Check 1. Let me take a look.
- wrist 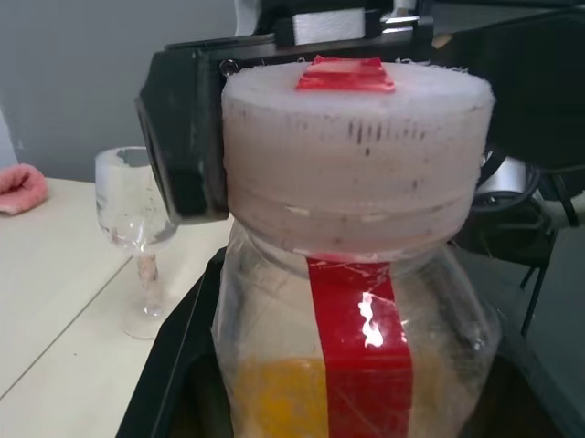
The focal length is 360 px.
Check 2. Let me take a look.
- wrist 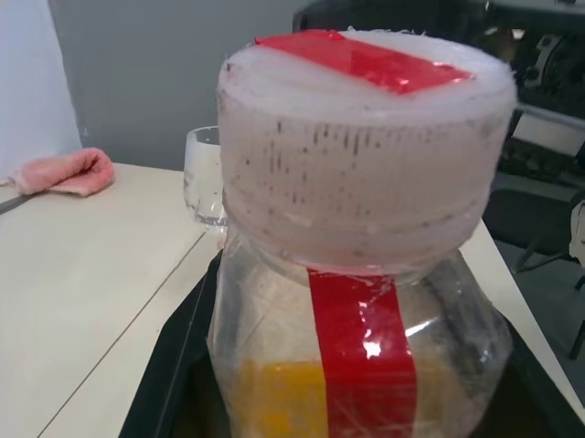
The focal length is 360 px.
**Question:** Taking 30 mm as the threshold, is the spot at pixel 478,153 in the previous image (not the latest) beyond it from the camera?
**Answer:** Yes.

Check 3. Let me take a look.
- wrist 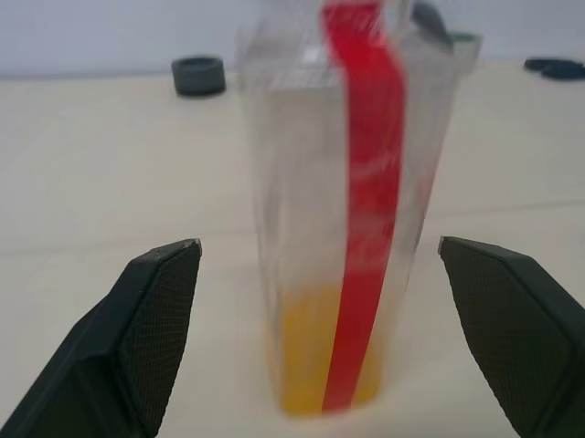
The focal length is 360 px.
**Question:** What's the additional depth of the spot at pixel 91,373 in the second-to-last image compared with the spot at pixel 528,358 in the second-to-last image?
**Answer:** 212 mm.

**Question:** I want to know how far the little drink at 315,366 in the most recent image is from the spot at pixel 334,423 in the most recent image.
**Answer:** 25 mm.

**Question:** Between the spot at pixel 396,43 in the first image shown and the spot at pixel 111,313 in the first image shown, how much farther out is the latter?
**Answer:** 275 mm.

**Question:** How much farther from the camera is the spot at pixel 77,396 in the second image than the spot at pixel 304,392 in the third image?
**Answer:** 131 mm.

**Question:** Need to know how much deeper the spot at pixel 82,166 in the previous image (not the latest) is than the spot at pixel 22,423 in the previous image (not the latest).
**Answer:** 305 mm.

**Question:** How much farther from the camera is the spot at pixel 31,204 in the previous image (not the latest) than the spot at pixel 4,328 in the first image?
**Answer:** 180 mm.

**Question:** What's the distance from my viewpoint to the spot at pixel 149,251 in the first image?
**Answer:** 314 mm.

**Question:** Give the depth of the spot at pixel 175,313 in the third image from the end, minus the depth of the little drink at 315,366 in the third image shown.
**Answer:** -52 mm.

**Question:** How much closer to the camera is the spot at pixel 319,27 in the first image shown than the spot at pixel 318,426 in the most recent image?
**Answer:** 49 mm.

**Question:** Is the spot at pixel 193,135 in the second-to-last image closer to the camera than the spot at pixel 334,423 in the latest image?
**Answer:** No.

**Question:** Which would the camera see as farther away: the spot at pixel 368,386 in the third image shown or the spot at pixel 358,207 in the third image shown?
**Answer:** The spot at pixel 368,386 in the third image shown.

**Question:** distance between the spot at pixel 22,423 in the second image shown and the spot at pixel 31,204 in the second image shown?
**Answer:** 366 mm.

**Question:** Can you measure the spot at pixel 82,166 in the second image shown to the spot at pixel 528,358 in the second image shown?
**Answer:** 613 mm.

